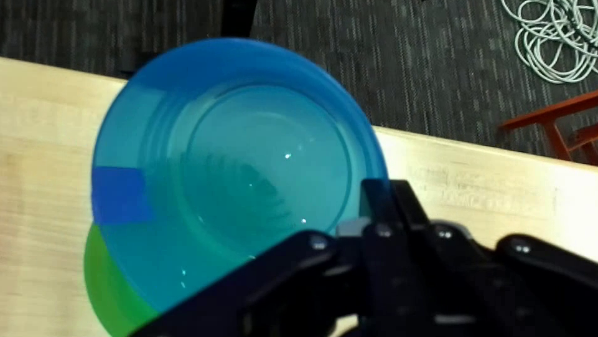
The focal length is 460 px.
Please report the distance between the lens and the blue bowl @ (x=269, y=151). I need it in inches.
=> 7.8 inches
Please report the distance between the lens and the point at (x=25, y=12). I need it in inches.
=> 48.3 inches
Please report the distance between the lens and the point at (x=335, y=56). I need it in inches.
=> 55.3 inches
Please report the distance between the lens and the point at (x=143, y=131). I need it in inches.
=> 7.4 inches
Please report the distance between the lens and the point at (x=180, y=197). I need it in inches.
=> 7.7 inches
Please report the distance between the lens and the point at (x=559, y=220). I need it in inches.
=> 14.4 inches
